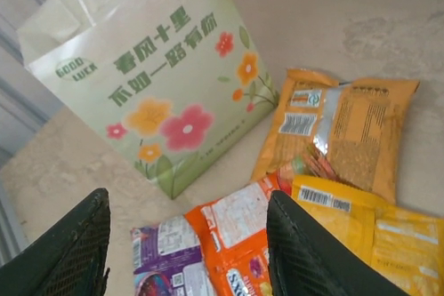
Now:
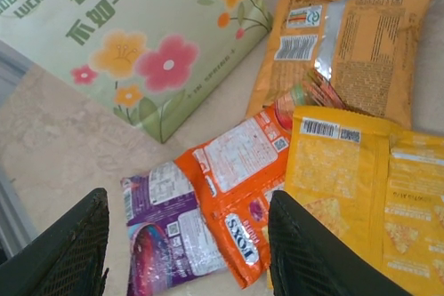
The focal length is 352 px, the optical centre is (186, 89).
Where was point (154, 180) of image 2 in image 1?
[163, 232]
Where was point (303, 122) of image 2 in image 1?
[301, 189]
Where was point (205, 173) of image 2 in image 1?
[211, 229]
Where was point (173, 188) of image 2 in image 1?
[181, 241]
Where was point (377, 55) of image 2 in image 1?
[367, 137]
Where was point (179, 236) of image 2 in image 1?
[183, 287]
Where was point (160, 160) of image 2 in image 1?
[169, 214]
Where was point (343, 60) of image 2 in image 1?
[337, 138]
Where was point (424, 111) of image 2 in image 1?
[407, 190]
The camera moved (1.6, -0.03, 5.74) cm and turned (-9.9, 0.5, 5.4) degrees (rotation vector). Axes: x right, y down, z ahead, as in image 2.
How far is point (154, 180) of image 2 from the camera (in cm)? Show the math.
In image 1: (163, 232)
Lens distortion: small
Without the rotation = (163, 232) rotated by (9.9, -0.5, -5.4) degrees = (171, 167)
Parallax in x = 171 - 154 = 17 px
Pixels from centre = 171 - 186 = -15 px
Depth = (focal length * move right - pixels from centre * move ahead) / parallax = (352 * 1.6 - (-15) * 5.74) / 17 = (563.2 - (-86.1)) / 17 = 649.3 / 17 = 38.2 cm
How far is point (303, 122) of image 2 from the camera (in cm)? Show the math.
In image 1: (301, 189)
Lens distortion: small
Without the rotation = (301, 189) rotated by (9.9, -0.5, -5.4) degrees = (300, 115)
Parallax in y = 115 - 122 = -7 px, too small to triangulate
Estimated depth ~ 30.4 cm
